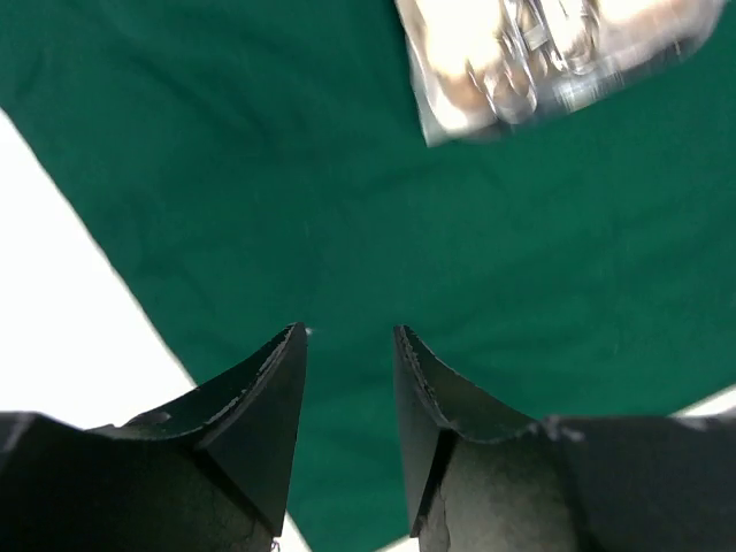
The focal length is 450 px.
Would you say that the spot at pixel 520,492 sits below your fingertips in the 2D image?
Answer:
yes
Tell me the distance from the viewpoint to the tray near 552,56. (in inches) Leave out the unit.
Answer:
9.6
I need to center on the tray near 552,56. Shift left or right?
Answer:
right
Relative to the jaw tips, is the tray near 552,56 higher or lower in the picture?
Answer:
higher
